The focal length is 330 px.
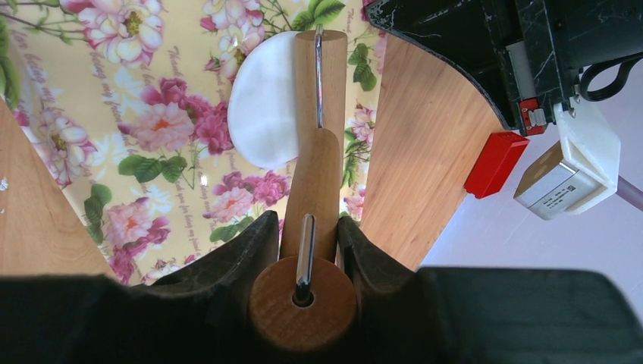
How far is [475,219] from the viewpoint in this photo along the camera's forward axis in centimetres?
56.0

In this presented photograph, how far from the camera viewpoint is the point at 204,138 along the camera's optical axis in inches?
8.03

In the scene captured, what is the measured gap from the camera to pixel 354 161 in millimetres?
306

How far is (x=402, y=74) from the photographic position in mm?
289

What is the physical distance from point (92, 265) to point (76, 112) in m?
0.11

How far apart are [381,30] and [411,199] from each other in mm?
256

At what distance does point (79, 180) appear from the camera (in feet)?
0.56

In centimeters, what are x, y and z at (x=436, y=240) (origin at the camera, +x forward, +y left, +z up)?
(58.6, -21.3, -10.8)

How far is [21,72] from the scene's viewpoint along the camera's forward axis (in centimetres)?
13.7

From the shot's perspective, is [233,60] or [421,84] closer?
[233,60]

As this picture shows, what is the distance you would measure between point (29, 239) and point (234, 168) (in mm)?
120

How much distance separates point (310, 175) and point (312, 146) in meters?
0.03

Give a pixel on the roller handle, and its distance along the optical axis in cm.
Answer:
(310, 182), 14.5 cm

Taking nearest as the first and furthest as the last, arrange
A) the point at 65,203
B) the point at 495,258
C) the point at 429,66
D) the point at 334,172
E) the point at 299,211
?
the point at 299,211 < the point at 334,172 < the point at 65,203 < the point at 429,66 < the point at 495,258

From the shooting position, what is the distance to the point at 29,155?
158 millimetres

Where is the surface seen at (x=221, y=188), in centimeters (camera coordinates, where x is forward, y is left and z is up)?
(23.2, 6.9, -0.6)

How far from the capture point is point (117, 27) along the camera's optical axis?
0.489 ft

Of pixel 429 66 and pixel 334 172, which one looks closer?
pixel 334 172
